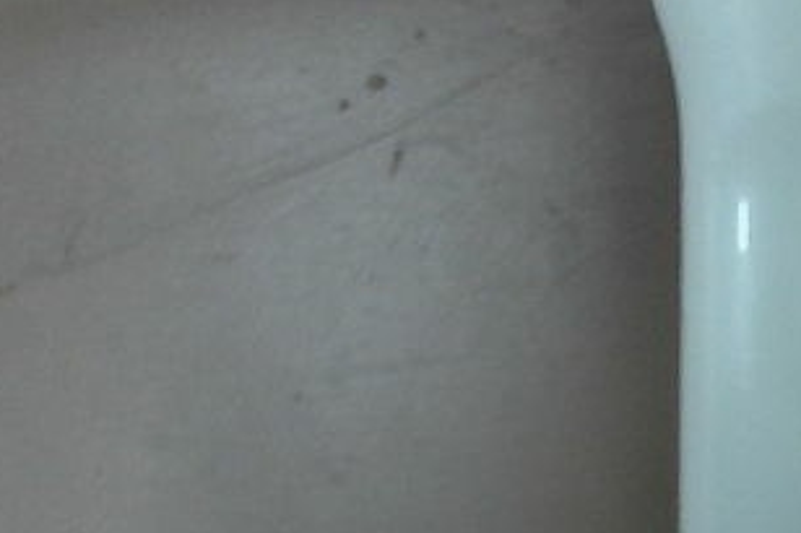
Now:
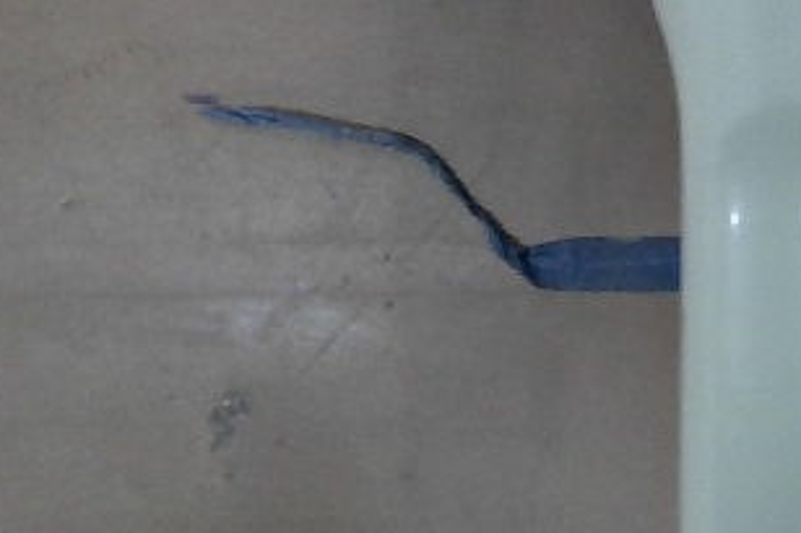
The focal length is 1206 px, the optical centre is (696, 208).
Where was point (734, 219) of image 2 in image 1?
moved
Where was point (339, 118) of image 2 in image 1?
out of view
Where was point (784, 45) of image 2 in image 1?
moved
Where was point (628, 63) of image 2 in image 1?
out of view
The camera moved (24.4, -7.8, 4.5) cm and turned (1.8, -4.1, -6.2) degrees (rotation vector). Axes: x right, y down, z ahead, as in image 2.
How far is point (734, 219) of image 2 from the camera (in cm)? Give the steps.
Same point in image 1: it moved, so can't triangulate
Estimated depth ≈ 14.2 cm
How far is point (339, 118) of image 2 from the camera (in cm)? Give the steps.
Same point in image 1: out of view, so can't triangulate
Estimated depth ≈ 22.3 cm
